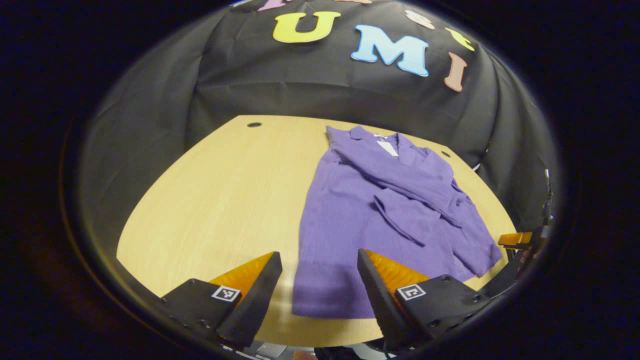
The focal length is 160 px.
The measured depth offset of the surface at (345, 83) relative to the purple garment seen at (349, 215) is 344mm.
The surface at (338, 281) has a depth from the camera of 152mm.
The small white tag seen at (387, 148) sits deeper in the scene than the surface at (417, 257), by 280mm.
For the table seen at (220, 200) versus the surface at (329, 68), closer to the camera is the table seen at (220, 200).
